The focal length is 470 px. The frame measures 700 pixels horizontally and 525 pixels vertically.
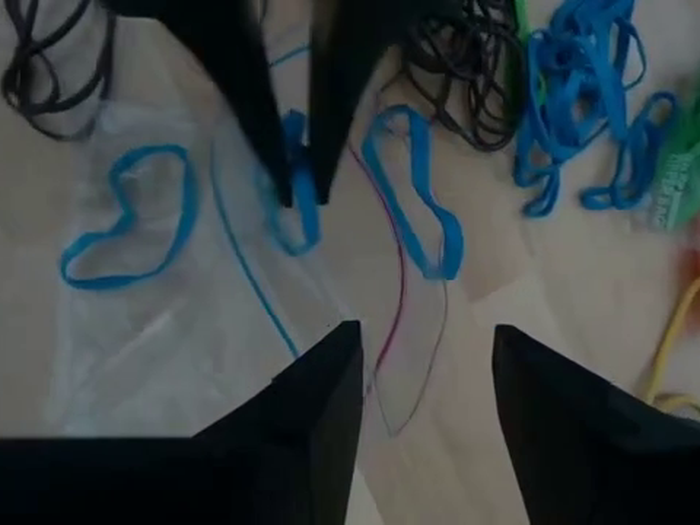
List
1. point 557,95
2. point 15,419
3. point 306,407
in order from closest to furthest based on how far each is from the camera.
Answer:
point 306,407 < point 15,419 < point 557,95

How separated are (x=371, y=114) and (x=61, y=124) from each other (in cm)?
13.2

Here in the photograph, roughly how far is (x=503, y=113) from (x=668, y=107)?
11.5cm

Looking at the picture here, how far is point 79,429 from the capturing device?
19.6 centimetres

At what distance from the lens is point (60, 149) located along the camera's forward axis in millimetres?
198

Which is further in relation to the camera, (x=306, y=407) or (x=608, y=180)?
(x=608, y=180)

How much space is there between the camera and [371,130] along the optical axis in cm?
23.1

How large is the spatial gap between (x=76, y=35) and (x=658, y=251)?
1.043ft

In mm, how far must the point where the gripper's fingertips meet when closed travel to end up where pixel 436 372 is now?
133

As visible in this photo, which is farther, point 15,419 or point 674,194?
point 674,194

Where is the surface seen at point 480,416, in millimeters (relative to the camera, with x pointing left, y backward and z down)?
(-67, -239, 79)

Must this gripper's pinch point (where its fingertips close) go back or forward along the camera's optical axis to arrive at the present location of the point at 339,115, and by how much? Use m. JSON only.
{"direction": "forward", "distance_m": 0.029}

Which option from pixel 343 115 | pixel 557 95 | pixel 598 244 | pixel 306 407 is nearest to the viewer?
pixel 306 407

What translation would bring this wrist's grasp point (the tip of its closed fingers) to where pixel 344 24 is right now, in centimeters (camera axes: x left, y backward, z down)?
(1.9, -0.8, -7.8)

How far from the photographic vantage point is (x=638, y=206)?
0.847ft

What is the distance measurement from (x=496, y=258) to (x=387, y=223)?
0.06 m

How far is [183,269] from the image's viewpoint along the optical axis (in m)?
0.21

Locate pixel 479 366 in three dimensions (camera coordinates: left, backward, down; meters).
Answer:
(-0.067, -0.240, 0.054)

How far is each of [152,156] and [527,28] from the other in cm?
19.8

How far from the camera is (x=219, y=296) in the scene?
8.29 inches

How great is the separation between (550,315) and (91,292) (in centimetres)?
22.2

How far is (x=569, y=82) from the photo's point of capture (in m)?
0.23

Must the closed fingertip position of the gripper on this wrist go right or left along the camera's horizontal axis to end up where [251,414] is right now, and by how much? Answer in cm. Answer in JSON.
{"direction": "left", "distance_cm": 3.1}

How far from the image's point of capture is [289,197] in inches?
6.26

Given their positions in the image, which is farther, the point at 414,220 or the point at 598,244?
the point at 598,244

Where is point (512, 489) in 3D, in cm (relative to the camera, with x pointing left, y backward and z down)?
(-8.6, -24.2, 11.9)

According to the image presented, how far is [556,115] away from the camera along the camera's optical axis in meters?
0.24
